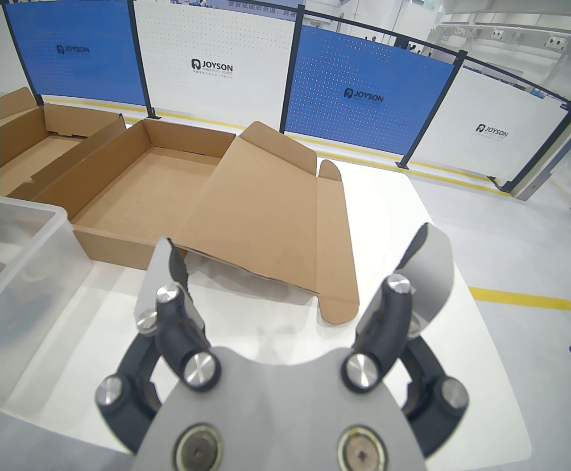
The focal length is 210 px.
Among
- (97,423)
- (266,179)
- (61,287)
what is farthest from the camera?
(266,179)

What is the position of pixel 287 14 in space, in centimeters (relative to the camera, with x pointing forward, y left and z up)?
(174.8, -2.2, 186.0)

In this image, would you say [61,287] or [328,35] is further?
[328,35]

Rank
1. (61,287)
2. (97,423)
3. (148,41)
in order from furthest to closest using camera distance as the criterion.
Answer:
(148,41), (61,287), (97,423)

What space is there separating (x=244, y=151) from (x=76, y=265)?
0.329 m

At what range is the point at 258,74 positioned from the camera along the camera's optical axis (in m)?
2.011

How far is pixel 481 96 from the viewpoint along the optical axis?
1.865m

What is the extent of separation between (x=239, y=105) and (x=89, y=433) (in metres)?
2.565

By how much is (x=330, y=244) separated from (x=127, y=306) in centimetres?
30.8

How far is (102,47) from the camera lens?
1.891m

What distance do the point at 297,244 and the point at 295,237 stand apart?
0.047 ft

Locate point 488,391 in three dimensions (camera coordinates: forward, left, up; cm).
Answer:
(25.0, -26.3, -21.2)

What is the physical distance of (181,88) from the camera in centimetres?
215.3

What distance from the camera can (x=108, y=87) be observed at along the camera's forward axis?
2.173m

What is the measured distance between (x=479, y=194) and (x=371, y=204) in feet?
8.697

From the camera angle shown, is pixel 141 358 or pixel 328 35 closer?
pixel 141 358

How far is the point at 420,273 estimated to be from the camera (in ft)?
0.276

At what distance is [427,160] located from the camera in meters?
2.417

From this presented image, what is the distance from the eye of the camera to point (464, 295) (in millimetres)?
348

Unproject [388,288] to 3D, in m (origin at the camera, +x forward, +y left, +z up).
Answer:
(0.079, -0.039, -0.023)

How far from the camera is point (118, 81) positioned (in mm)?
2126

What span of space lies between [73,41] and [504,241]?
449.2cm

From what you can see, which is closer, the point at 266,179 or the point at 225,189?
the point at 225,189
